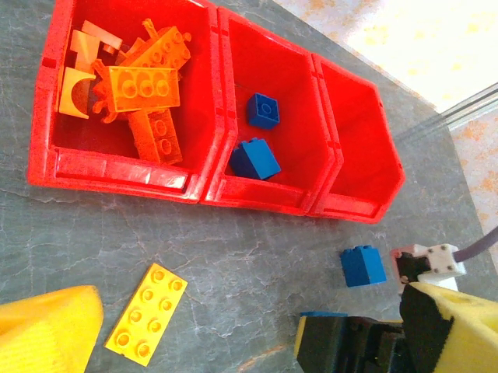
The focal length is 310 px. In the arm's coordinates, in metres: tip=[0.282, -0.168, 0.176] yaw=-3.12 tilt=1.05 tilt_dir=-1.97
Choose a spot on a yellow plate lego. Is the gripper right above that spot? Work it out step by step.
Yellow plate lego: at (146, 313)
Going straight down, the gripper lands at: (120, 322)
Gap right in the image ≈ 0.017 m
Gap up in the image ≈ 0.007 m
Image right, in the arm's axes = (cos(yaw), sin(yaw)) = (cos(-3.12), sin(-3.12)) = (-1.000, -0.022)
Image up, in the arm's axes = (-sin(yaw), cos(yaw)) = (0.022, -1.000)
Move = gap right · image right + gap up · image up = 0.017 · (-1.000, -0.022) + 0.007 · (0.022, -1.000) = (-0.017, -0.007) m
Target = tip + move = (0.282, -0.168) + (-0.017, -0.007) = (0.265, -0.175) m
Distance to move = √((-0.017)² + (-0.007)²) = 0.018 m
Lined up (within 0.02 m)? 0.018 < 0.02, so yes
